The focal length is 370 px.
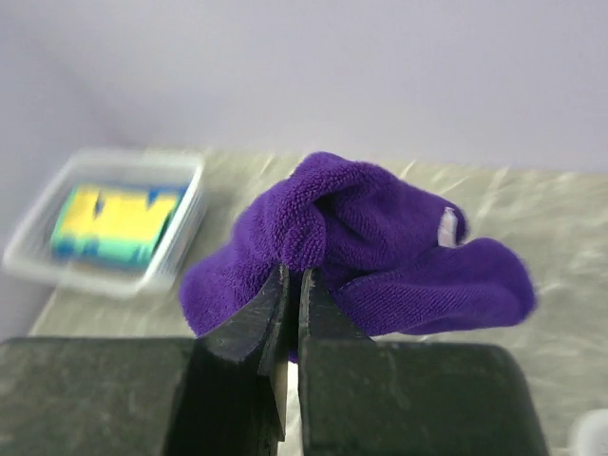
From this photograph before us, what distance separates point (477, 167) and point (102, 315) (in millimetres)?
703

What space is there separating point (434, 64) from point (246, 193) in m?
0.40

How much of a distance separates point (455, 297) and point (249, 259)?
8.8 centimetres

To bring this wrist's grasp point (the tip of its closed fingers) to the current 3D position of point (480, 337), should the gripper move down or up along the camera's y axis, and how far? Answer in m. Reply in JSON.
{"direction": "down", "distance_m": 0.128}

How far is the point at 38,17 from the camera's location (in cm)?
63.9

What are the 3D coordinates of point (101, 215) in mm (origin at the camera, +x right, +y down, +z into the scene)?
(-389, -20, 686)

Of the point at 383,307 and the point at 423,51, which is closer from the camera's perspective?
the point at 383,307

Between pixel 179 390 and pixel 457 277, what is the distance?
0.16 meters

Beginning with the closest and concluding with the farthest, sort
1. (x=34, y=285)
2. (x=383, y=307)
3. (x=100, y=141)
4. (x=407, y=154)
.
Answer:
(x=383, y=307) → (x=407, y=154) → (x=34, y=285) → (x=100, y=141)

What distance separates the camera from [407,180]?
0.64 metres

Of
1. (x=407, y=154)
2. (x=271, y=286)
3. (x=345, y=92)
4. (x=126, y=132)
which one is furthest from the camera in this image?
(x=126, y=132)

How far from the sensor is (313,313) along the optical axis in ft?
0.30

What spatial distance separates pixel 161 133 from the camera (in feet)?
2.81

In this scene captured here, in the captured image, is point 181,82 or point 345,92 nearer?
point 345,92

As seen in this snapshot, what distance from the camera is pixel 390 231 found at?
0.536 ft

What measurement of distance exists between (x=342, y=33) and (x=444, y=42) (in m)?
0.13

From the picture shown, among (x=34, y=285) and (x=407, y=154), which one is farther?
(x=34, y=285)

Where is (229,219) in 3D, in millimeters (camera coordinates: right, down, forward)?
(-153, -12, 700)

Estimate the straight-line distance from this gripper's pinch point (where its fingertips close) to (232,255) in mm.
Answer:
30

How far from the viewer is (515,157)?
1.970 ft

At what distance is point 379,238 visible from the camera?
159mm

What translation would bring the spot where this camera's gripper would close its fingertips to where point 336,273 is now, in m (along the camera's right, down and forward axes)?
(0.016, 0.001, 0.005)

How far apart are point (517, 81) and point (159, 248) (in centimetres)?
56.2

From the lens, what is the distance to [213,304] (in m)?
0.15

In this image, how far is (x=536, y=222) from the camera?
0.55 metres

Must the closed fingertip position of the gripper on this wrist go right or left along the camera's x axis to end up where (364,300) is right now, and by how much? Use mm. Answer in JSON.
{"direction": "right", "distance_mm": 26}

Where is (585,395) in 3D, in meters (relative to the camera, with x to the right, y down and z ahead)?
(0.318, 0.197, 0.429)
